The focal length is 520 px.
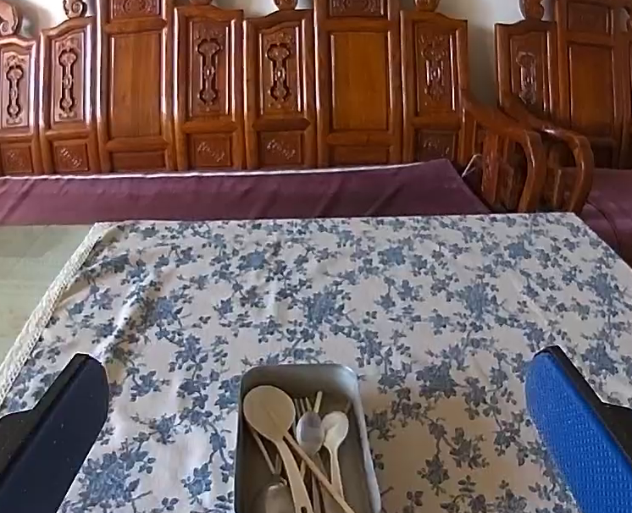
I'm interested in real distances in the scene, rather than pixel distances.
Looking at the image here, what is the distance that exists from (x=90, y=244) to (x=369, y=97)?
39.18 inches

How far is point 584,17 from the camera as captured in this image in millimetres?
1476

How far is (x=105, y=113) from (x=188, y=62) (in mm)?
325

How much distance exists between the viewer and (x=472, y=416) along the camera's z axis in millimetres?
554

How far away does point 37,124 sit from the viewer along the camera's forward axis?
1.555 m

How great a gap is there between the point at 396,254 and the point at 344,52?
2.931 ft

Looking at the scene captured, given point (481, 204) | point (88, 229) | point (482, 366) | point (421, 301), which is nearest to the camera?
point (482, 366)

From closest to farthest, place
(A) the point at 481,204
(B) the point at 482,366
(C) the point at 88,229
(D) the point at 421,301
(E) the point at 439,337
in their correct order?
(B) the point at 482,366, (E) the point at 439,337, (D) the point at 421,301, (C) the point at 88,229, (A) the point at 481,204

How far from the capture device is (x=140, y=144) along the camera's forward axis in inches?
62.34

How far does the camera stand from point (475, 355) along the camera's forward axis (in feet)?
2.133

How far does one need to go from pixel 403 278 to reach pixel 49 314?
21.78 inches

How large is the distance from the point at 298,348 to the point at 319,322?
0.064 meters

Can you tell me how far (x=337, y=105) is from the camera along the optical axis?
1.565m

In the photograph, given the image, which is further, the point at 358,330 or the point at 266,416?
the point at 358,330

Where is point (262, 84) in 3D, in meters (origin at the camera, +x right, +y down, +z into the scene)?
(-0.168, -0.531, 1.545)

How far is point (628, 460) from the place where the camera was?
0.073 meters

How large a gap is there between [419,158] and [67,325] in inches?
48.30

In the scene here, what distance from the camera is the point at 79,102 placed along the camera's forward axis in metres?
1.542

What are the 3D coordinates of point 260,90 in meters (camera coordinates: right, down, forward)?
(-0.173, -0.513, 1.549)

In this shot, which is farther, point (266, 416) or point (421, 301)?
point (421, 301)

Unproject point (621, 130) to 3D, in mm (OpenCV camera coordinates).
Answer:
(1082, -423, 1576)

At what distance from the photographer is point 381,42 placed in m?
1.513

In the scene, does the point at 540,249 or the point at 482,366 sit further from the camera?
the point at 540,249
